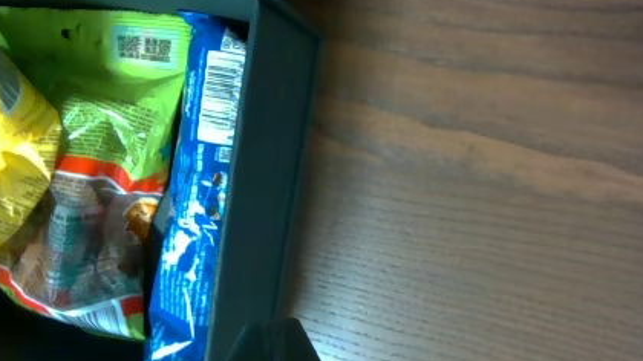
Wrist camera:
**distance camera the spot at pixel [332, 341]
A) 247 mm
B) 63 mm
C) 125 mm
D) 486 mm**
A)

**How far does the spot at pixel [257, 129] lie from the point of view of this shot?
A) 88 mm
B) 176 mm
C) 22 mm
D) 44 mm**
B)

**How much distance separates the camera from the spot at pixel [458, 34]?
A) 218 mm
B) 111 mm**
A)

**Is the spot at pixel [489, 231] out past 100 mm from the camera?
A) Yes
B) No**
A)

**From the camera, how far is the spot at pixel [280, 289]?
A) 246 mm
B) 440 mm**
A)

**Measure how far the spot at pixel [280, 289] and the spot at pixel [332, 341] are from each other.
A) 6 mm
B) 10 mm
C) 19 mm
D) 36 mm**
D)

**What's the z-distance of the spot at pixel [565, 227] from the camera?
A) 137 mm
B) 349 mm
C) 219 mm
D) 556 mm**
C)

